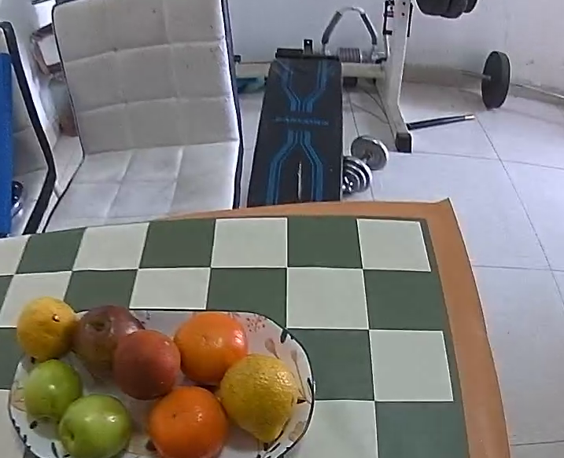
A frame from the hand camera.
Input: What distance is the oval patterned plate at pixel column 300, row 427 from the camera at? Answer in meters.
Output: Looks like 0.36 metres.
Input: Distance between the oval patterned plate at pixel column 300, row 427 and point column 285, row 3 please
Answer in meters.
Output: I get 2.03 metres.
Input: How far off is point column 92, row 403 from whoever took this picture? Answer in meters.
Output: 0.34 metres from the camera.
Input: what depth is point column 35, row 38 at
Answer in meters.
Output: 1.75 metres from the camera.
Input: Depth to point column 522, row 67, please. Answer in meters.
Output: 2.22 metres.
Input: Guess how far point column 285, row 3 is from the lens. Answer in meters.
Output: I'd say 2.01 metres.
Input: How far is point column 35, row 38 from point column 92, row 403? Answer in meters.
Output: It comes to 1.93 metres.
Input: how far away is point column 164, row 3 from the camera in this shot
Answer in meters.
Output: Point column 164, row 3 sits about 0.96 metres away.
